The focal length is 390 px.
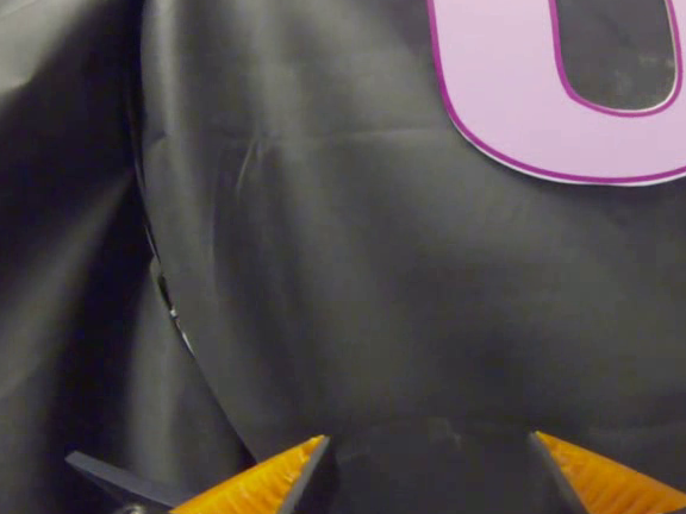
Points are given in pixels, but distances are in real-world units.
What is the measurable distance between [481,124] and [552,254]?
130mm

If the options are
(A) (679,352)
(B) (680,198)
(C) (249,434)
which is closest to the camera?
(B) (680,198)

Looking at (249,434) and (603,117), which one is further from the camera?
(249,434)

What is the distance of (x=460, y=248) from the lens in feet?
0.998

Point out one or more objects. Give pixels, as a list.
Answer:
- dark curved panel (434, 493)

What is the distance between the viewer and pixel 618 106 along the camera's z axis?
215 millimetres

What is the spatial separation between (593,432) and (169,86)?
1.875 ft

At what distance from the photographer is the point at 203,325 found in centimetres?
36.6

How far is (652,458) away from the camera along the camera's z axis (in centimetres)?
29.2

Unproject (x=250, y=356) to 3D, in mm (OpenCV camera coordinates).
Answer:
(-97, 111, 375)

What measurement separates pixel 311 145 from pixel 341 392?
0.280 m

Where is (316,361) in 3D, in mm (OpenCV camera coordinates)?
(-30, 119, 384)

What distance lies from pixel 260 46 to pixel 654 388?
0.523 meters

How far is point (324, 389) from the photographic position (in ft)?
1.294

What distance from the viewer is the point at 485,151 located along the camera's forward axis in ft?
0.888

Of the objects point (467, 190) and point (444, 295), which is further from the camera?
point (444, 295)

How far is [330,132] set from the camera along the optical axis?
30.6cm

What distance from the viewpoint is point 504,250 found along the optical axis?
0.956 feet
